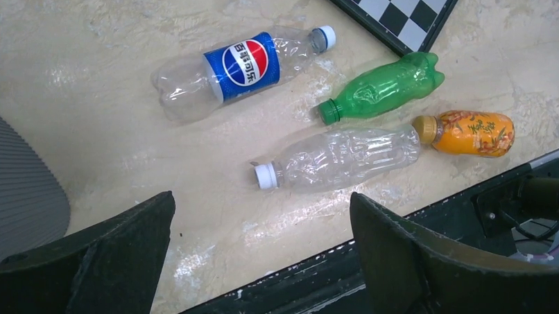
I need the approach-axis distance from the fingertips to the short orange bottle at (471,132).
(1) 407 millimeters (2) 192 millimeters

2

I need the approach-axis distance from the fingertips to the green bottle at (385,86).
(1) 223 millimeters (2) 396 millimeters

1

